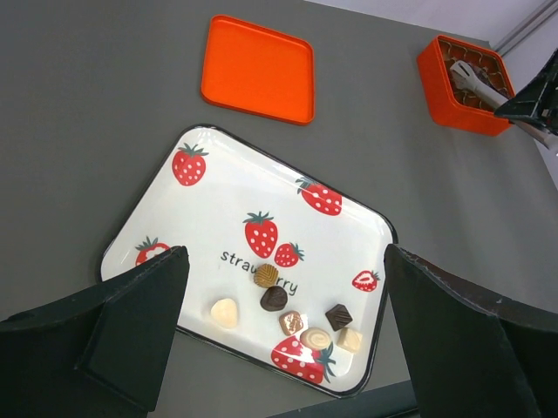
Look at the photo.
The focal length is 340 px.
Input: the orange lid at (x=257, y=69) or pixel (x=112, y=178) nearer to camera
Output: pixel (x=112, y=178)
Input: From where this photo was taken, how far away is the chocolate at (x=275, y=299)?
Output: 42 cm
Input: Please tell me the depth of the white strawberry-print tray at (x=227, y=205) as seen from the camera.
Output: 46 cm
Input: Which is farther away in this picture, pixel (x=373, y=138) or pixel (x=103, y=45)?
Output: pixel (x=373, y=138)
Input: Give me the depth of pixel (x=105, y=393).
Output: 8 cm
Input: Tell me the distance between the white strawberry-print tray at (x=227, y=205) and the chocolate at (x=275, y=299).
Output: 14 cm
